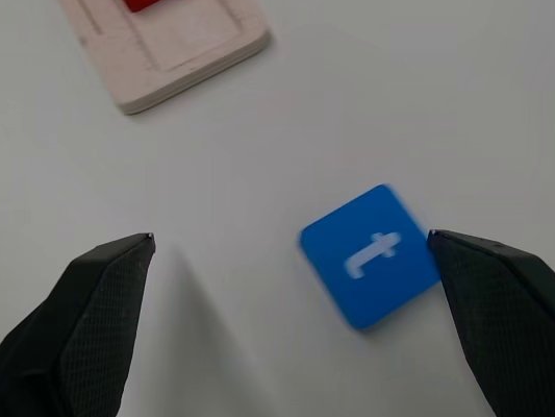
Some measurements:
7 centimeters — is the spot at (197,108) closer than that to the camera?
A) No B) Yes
A) No

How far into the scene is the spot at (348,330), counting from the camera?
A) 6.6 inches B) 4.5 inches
B) 4.5 inches

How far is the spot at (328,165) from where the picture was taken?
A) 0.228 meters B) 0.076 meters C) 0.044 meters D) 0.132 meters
D) 0.132 meters

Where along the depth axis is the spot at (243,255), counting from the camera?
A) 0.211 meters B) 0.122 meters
B) 0.122 meters

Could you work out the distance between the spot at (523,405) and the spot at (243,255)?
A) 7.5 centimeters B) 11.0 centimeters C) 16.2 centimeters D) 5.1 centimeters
A) 7.5 centimeters

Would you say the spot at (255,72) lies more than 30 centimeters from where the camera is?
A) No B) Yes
A) No

